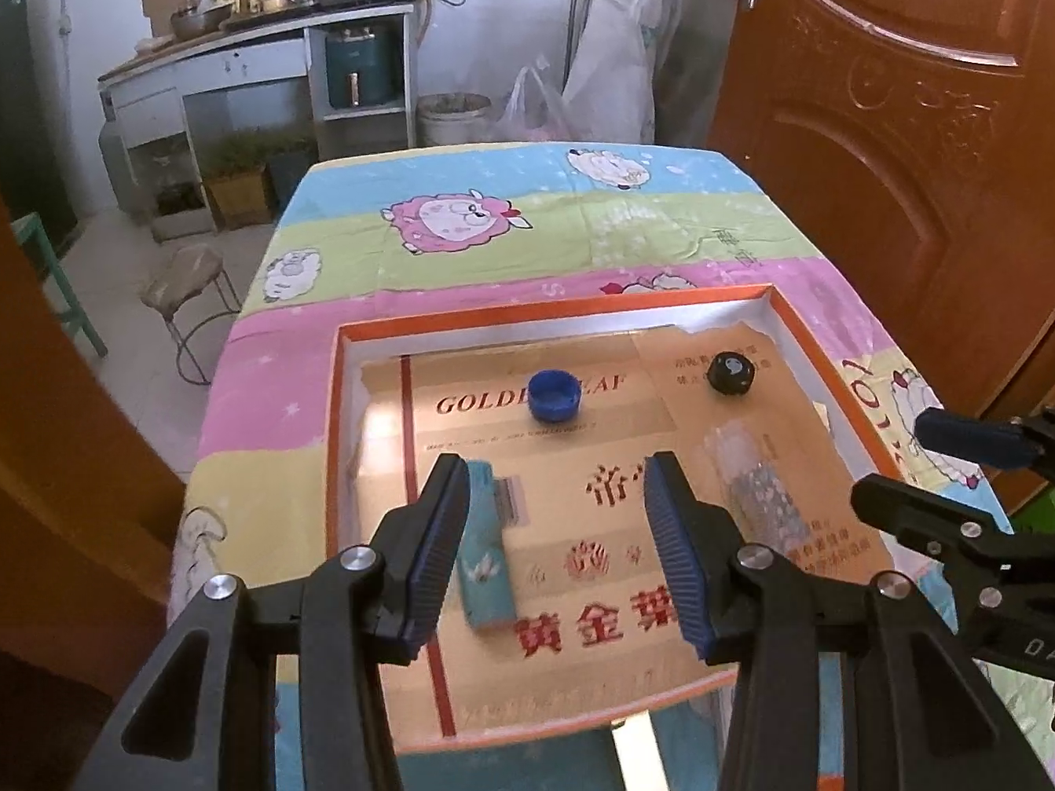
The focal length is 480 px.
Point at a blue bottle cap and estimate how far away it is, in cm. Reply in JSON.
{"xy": [555, 397], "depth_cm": 27.1}
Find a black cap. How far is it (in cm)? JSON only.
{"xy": [732, 373], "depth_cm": 28.9}
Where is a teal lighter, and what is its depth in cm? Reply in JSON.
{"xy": [487, 565], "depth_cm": 19.5}
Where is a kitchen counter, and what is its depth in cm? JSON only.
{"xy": [267, 35], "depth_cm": 107.4}
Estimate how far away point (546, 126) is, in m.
1.218
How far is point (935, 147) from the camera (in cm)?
46.6
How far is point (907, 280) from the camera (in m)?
0.565
